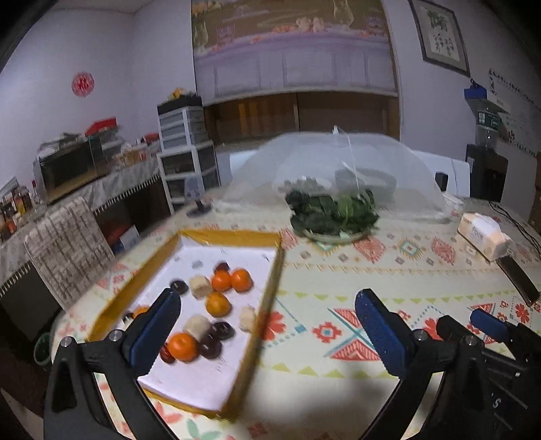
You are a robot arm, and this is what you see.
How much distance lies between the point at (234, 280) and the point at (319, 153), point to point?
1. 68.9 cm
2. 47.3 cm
2

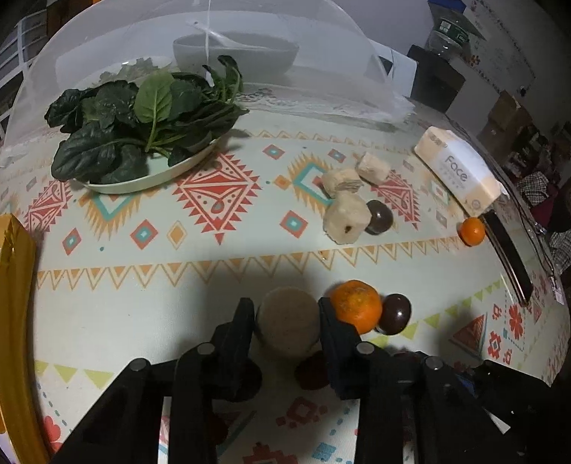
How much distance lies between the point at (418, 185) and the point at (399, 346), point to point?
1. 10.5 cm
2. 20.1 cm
2

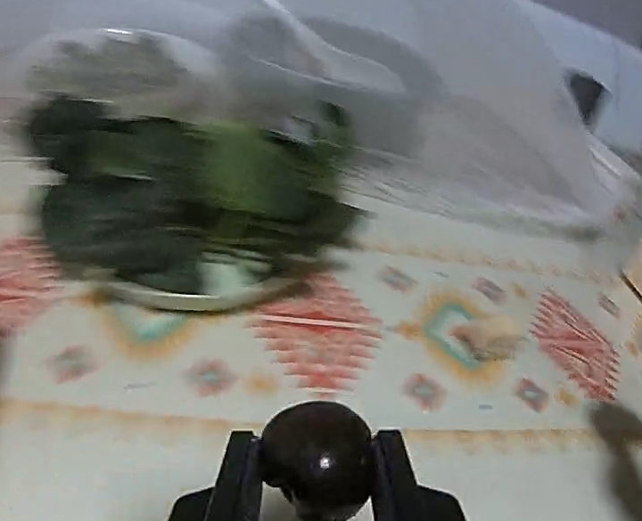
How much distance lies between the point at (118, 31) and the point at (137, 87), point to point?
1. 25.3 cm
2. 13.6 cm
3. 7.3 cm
3

